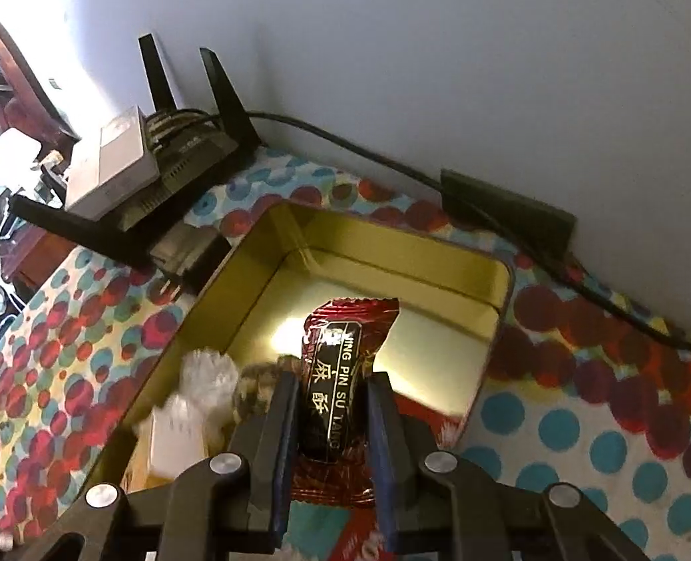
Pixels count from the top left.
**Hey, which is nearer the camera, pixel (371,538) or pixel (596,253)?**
Pixel (371,538)

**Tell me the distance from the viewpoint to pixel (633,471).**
Approximately 16.4 cm

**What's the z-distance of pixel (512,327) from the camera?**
Approximately 22.7 cm

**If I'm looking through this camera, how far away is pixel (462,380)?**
Approximately 21.3 cm

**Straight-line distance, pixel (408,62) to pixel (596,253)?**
Approximately 17.0 cm

